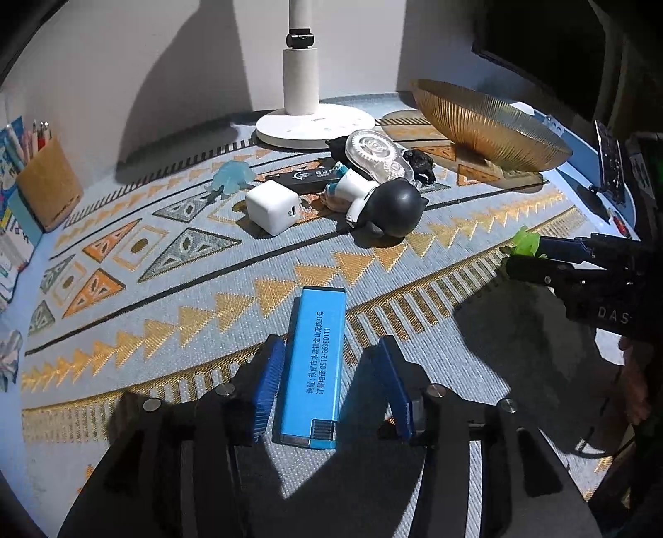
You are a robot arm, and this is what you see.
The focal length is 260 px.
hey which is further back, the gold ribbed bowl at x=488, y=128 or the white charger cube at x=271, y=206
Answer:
gold ribbed bowl
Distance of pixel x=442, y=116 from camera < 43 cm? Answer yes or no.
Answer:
yes
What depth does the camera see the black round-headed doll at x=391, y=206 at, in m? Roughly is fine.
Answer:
0.15
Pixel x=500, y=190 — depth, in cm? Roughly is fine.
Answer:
23
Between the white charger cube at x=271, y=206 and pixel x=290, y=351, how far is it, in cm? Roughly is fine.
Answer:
9
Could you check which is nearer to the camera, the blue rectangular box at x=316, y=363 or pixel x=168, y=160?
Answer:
blue rectangular box at x=316, y=363
